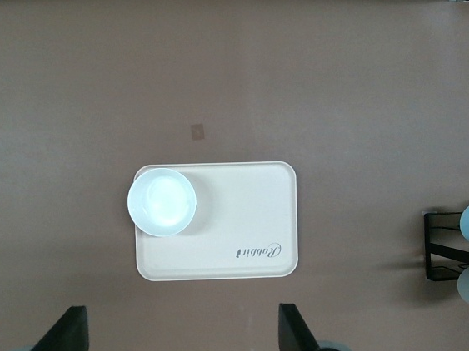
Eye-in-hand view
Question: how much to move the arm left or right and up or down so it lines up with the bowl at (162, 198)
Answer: 6.8 cm left and 0.7 cm up, then it's aligned.

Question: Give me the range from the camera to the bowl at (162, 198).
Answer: Roughly 59.5 cm.

